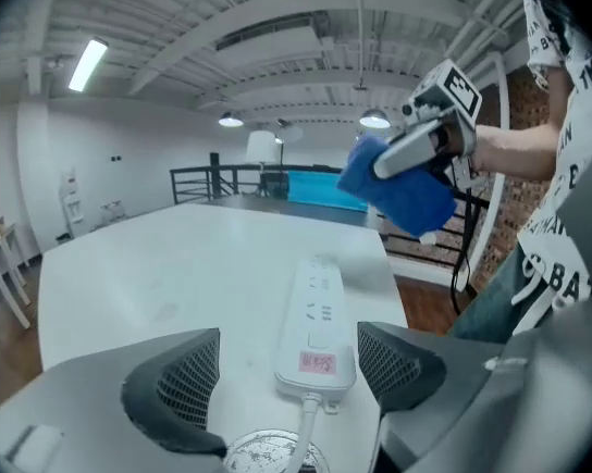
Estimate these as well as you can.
Q1. Next, the distance between the spot at 241,227 and the small pink label at pixel 316,361.
A1. 1.2 ft

Q2. Compare the depth of the small pink label at pixel 316,361 and the spot at 174,129; which is closer to the camera?
A2. the small pink label at pixel 316,361

Q3. Which of the spot at 241,227 and the spot at 398,306 is at the front, depth-wise?
A3. the spot at 398,306

Q4. If you measured straight from the spot at 185,307 to the spot at 366,103 with a ruler, what would you get?
A4. 15.0 ft

Q5. Compute the depth of the spot at 164,127 in camera coordinates.
A5. 8.4 ft

Q6. Using depth, how far is the spot at 164,127 from the spot at 174,129?
A6. 0.8 ft

Q7. how far apart the spot at 398,306 and the spot at 187,116
A7. 15.6 ft

